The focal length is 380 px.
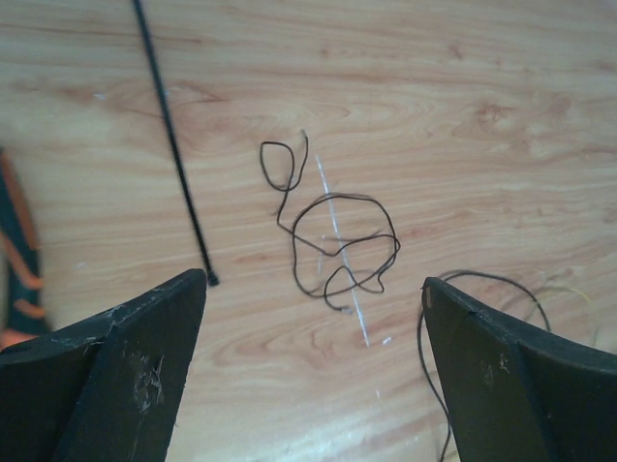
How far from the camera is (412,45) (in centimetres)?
35.6

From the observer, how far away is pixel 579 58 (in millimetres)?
453

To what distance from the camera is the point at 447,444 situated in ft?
1.16

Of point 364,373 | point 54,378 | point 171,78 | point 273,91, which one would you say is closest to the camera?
point 54,378

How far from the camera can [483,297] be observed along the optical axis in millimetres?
379

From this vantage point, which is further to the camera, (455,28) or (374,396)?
(455,28)

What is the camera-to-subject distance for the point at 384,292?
1.096ft

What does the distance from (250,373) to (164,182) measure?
15.5 centimetres

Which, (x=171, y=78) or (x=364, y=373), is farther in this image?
(x=364, y=373)

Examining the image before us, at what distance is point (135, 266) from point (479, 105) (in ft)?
1.17

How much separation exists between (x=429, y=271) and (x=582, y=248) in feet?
0.77

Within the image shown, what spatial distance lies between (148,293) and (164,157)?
0.18m

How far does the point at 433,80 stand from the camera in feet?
1.20

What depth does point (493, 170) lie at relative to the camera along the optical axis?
391 millimetres

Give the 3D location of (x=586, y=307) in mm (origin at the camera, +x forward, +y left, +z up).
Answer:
(442, -333, -92)

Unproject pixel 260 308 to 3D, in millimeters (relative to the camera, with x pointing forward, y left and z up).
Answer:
(291, 37, -59)

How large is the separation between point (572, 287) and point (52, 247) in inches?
20.24

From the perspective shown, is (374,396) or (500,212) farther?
(500,212)

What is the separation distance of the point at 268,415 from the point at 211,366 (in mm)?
61

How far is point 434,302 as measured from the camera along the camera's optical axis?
0.13 m

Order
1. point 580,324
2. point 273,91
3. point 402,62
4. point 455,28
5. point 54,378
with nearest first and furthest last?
point 54,378, point 273,91, point 402,62, point 455,28, point 580,324

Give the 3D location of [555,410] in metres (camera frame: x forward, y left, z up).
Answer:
(0.065, -0.043, -0.032)

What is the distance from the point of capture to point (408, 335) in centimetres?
34.2
